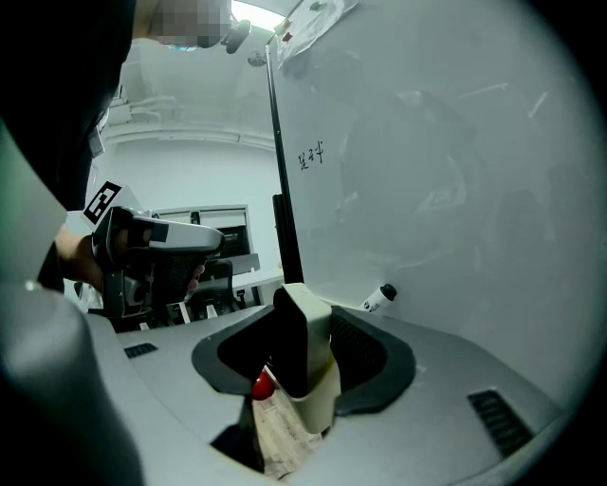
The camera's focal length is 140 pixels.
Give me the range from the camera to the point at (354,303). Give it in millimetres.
148 millimetres
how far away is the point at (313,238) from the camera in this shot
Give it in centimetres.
18.8 centimetres
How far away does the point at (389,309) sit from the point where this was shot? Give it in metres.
0.114 metres
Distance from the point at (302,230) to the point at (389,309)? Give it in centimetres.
14.5 centimetres
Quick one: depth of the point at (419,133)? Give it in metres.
0.075 metres
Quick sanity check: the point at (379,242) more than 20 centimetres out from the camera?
no
